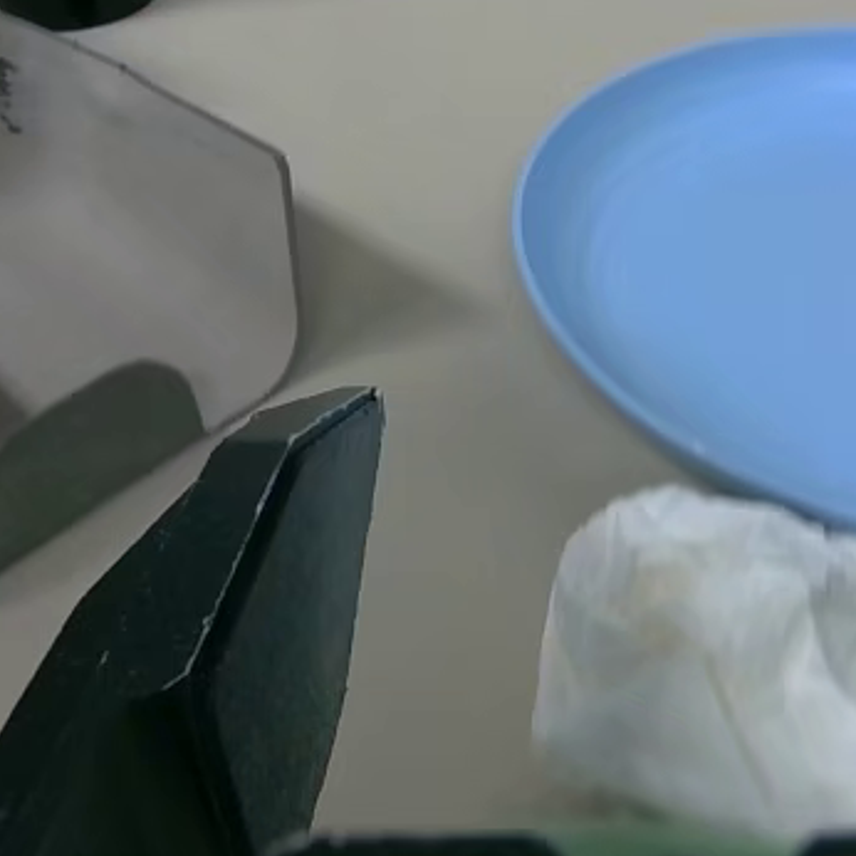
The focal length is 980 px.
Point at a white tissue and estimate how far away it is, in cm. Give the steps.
Pixel: (743, 674)
Opposite edges: (783, 837), (845, 536)
Span in pixels = √((845 − 783)² + (837 − 536)²) = 307 px
Physical span ≈ 4.4 cm
Distance from the camera = focal length × physical span / span in pixels = 980 × 4.4 / 307 = 14.0 cm
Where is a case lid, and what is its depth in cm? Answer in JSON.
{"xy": [127, 218], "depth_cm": 26.2}
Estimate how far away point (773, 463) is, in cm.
18.3
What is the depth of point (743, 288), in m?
0.229
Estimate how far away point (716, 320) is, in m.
0.219
